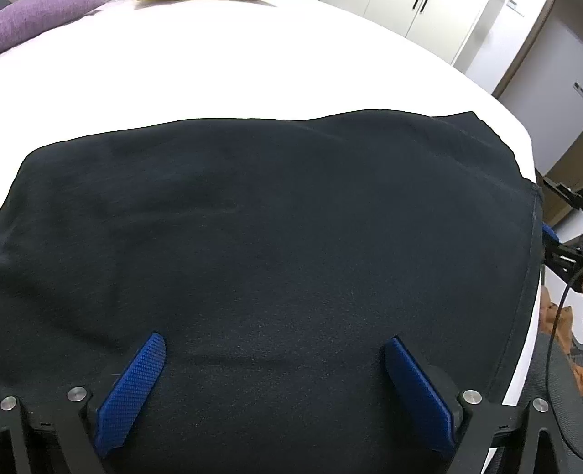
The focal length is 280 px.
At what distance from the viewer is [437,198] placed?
168 mm

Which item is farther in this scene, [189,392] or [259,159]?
[259,159]

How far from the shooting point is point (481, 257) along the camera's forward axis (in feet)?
0.499

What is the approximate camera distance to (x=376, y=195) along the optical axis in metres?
0.156

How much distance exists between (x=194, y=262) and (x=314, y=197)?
0.070 m

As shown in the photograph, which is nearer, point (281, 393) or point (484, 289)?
point (281, 393)

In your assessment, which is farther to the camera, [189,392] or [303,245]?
[303,245]

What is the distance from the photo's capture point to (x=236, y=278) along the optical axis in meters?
0.119

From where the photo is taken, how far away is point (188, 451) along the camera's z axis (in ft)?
0.261

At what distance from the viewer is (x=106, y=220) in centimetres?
12.1

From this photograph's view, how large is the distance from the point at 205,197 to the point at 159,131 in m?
0.064

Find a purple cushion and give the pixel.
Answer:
(28, 23)

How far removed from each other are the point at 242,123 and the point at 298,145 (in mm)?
38

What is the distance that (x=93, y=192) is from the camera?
0.127 metres

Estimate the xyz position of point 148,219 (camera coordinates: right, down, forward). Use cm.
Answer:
(-7.0, -1.0, 12.6)

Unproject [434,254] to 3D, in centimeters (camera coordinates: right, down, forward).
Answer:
(8.0, 0.8, 14.4)

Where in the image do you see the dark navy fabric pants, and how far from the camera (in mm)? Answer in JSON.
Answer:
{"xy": [265, 247], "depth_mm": 129}

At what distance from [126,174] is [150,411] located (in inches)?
4.81

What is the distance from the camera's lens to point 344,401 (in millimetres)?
100

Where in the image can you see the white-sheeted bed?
(192,69)
